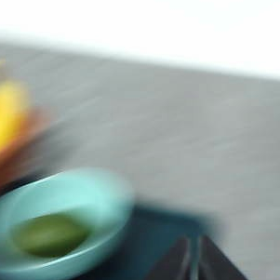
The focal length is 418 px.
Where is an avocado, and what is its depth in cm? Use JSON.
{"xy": [51, 233], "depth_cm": 38.5}
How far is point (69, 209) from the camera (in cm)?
45.1
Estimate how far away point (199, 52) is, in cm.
77.3
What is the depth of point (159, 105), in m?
0.670
